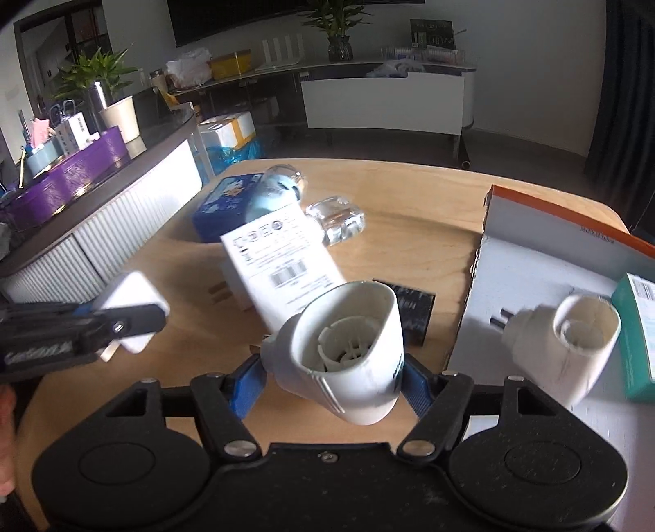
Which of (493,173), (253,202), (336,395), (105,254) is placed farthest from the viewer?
(493,173)

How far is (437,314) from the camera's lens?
20.2 cm

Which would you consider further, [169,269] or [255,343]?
[169,269]

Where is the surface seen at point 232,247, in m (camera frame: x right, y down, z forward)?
(-0.062, -0.026, 0.185)

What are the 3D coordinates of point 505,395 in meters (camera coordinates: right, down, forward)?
(0.050, 0.031, 0.073)

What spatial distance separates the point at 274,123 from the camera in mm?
1310

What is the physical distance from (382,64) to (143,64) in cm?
164.1

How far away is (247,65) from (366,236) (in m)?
1.538

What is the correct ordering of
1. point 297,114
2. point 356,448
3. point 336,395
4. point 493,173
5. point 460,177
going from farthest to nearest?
point 297,114, point 493,173, point 460,177, point 336,395, point 356,448

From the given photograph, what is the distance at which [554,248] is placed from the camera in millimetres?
215

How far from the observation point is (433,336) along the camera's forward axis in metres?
0.190

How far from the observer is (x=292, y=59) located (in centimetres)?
118.0

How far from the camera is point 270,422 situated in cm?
16.3

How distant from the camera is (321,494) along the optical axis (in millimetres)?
45

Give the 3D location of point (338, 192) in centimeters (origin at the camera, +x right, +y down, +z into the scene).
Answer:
(0.9, -10.7, 32.9)

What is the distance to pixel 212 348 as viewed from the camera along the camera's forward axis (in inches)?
8.03

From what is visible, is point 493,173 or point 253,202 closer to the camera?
point 253,202

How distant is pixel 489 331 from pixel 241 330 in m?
0.172

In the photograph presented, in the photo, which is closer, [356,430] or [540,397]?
[540,397]

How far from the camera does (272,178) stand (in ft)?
0.894

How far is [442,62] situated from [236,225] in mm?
1165

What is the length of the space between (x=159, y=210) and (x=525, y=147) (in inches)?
62.46

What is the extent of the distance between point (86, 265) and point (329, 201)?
19.72 inches
